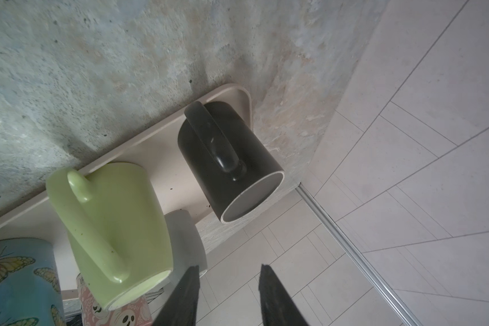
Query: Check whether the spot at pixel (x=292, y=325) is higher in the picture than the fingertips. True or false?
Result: False.
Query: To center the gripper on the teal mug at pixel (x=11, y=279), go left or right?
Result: Confirmed: left.
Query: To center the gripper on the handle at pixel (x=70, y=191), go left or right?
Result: Confirmed: left.
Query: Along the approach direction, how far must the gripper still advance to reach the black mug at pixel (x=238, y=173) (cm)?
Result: 7.6cm.
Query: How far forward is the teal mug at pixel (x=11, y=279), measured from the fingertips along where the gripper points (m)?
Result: I'd say 0.048m.
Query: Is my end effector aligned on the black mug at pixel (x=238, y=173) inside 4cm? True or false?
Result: true
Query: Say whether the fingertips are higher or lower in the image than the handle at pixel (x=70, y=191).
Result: In the image, the fingertips appear lower than the handle at pixel (x=70, y=191).
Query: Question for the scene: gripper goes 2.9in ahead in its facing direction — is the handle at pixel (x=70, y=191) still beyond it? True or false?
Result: false
